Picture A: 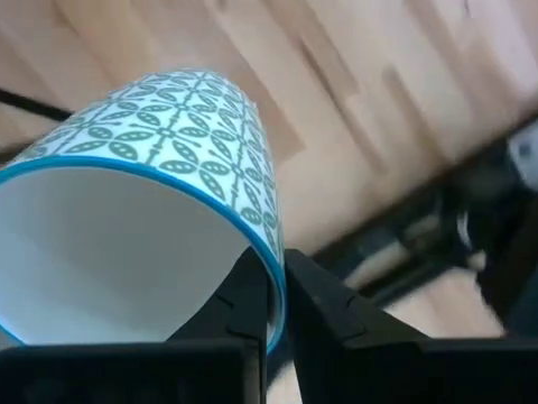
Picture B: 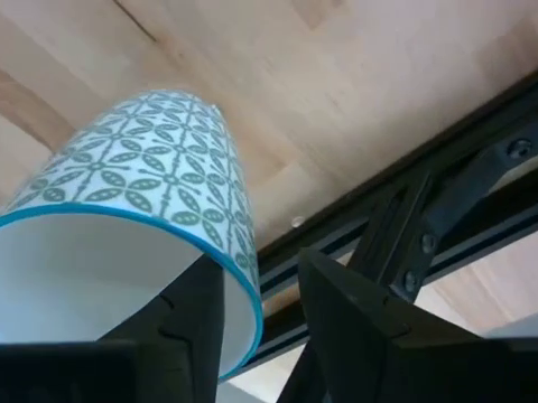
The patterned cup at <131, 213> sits 8.2 cm from the camera.
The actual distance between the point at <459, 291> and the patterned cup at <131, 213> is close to 24.4 cm.
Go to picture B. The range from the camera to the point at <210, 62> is 16.3 cm.
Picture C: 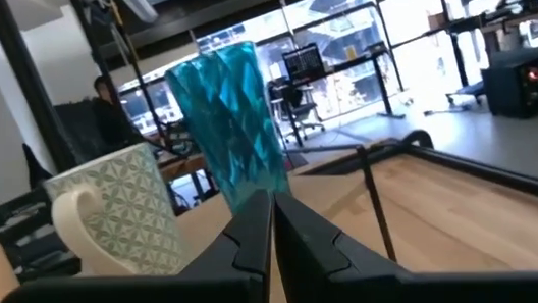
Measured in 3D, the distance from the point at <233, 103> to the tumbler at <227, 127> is 2.1 cm.
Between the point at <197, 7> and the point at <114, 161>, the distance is 496.5 cm.
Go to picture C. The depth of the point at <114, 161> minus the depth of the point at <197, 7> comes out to -442.3 cm.
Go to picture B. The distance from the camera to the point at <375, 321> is 6.7 cm.
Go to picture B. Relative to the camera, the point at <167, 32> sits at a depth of 15.4 cm.
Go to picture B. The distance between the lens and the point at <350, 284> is 8.2 cm.
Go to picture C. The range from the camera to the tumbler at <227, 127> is 29.5 cm.
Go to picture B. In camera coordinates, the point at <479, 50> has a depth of 16.9 cm.
